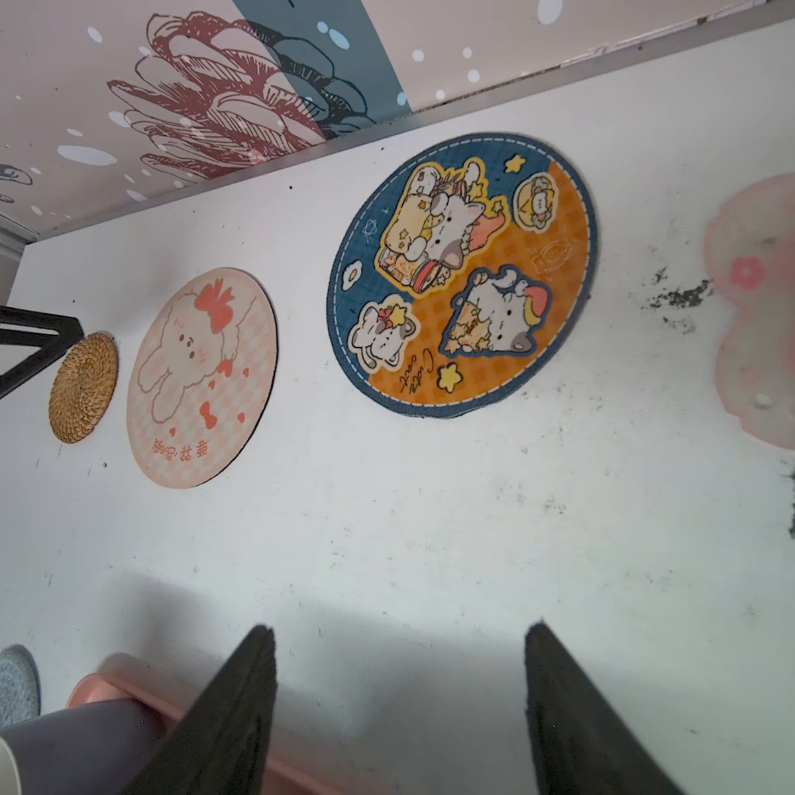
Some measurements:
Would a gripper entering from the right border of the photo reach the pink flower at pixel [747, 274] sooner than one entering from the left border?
yes
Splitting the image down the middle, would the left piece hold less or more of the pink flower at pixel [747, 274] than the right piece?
less
